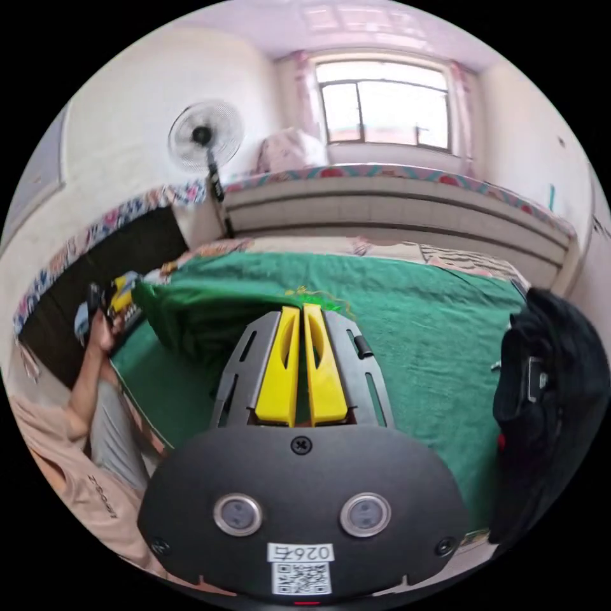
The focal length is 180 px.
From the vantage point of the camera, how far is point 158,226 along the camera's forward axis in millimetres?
1123

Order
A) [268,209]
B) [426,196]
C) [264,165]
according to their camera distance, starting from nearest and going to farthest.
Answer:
1. [426,196]
2. [268,209]
3. [264,165]

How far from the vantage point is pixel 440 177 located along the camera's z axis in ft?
3.143

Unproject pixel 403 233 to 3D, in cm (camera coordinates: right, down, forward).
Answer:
(91.1, -71.6, 143.3)

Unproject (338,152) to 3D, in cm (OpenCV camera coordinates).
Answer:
(69.3, -328.8, 283.4)

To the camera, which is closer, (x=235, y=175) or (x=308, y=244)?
(x=308, y=244)

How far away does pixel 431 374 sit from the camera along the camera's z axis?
37.2 centimetres

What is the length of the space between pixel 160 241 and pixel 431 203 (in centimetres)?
235.2

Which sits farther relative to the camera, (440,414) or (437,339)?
(437,339)

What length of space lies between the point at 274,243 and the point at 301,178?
2.609 ft

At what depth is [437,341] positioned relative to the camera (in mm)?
436

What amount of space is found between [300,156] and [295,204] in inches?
56.75

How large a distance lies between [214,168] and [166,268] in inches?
36.47

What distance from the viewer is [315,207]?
5.089ft

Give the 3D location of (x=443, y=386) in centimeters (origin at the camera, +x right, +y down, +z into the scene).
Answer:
(34.2, 18.4, 34.2)

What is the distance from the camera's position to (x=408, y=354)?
42.7 centimetres

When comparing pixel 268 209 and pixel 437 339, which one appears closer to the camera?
pixel 437 339

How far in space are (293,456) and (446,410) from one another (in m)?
0.455

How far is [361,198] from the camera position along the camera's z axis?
4.467 feet

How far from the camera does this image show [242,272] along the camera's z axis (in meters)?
0.918

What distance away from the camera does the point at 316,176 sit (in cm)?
133.1

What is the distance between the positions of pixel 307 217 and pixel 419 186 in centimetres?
108.5

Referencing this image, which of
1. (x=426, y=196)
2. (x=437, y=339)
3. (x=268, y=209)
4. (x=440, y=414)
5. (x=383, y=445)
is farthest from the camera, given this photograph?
(x=268, y=209)
